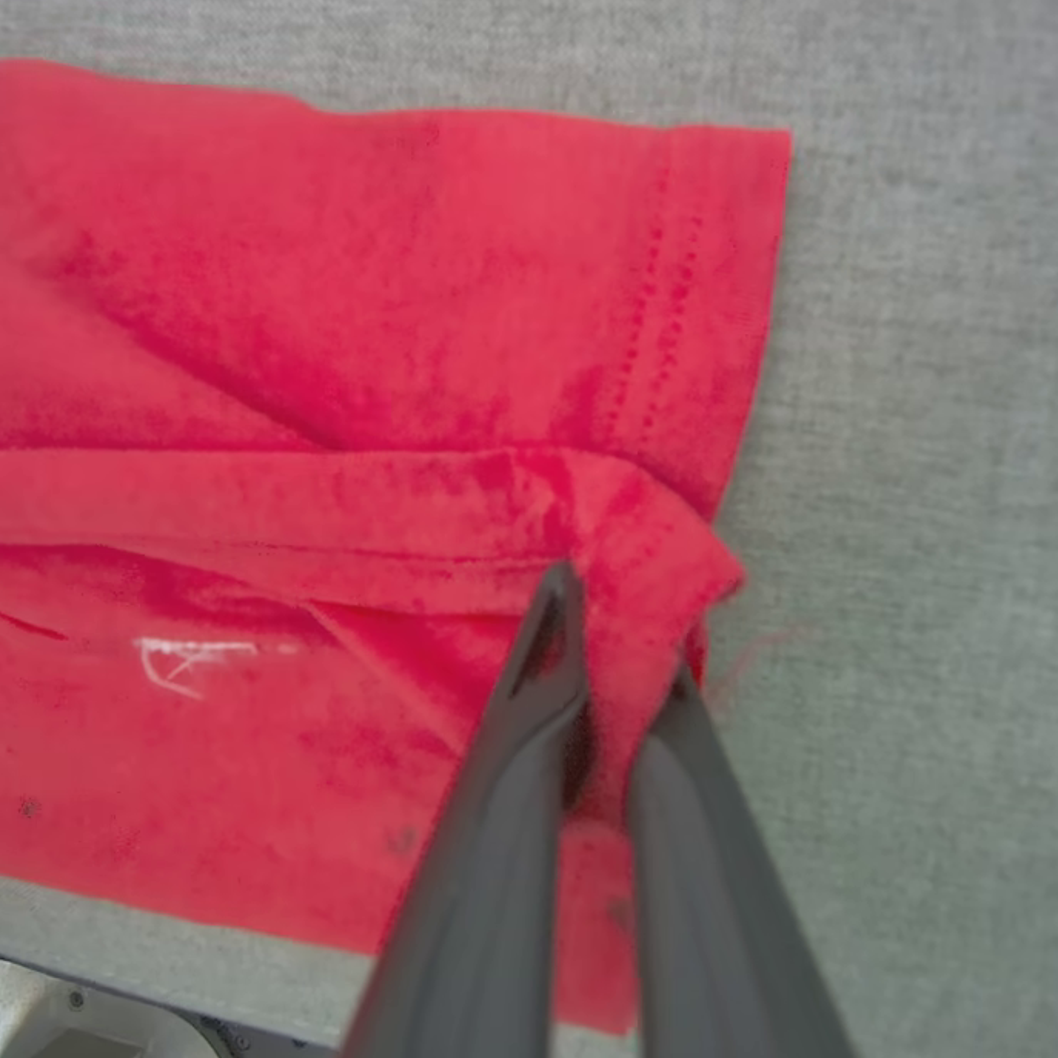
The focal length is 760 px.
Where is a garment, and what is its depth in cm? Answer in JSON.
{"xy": [143, 376], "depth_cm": 11.5}
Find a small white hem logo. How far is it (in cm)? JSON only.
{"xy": [176, 661], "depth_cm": 12.3}
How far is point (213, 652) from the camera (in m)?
0.12
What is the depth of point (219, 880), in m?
0.13
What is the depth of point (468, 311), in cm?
10.9
